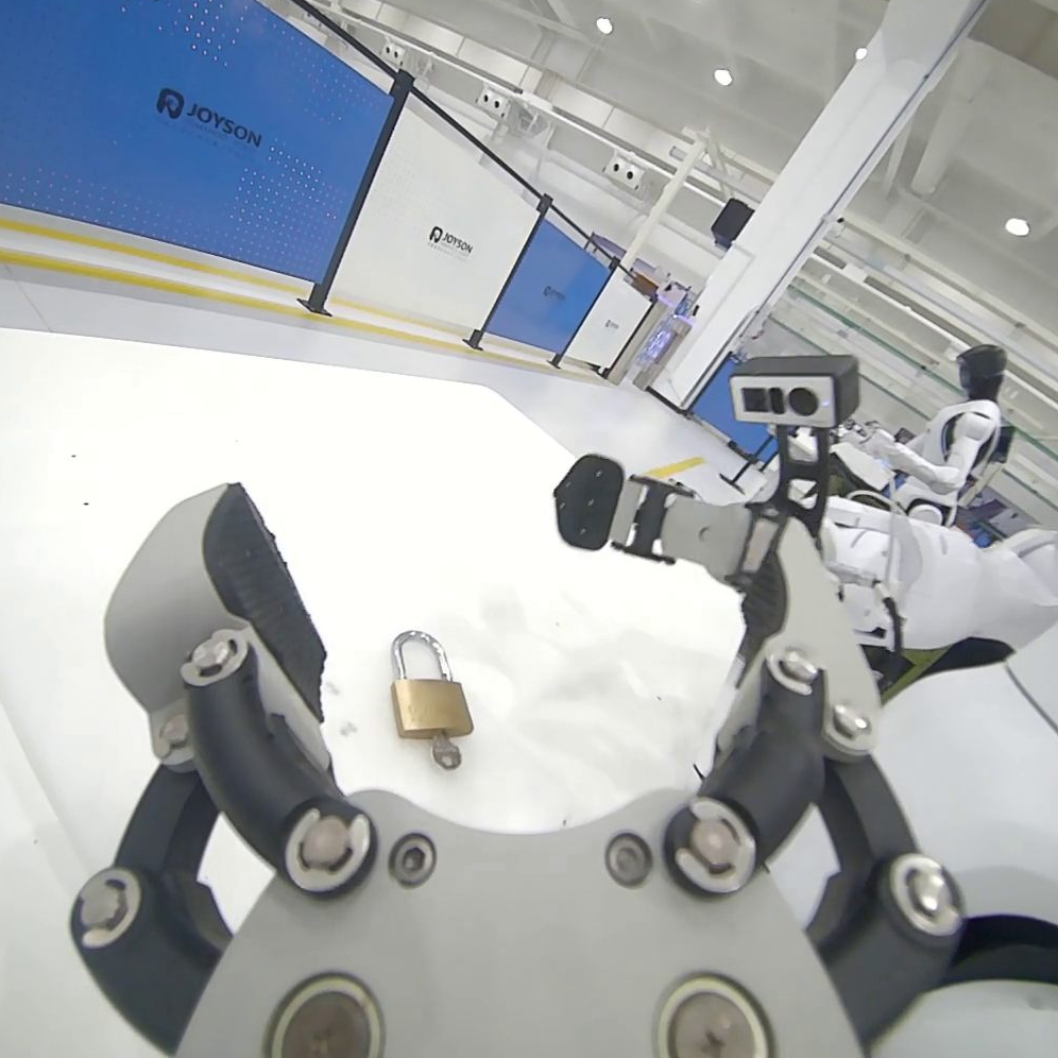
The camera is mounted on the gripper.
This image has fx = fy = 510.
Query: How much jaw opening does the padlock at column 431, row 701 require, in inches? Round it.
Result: 2 in
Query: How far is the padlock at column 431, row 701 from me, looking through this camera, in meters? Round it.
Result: 0.31 m
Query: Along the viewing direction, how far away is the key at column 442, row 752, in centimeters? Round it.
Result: 29 cm
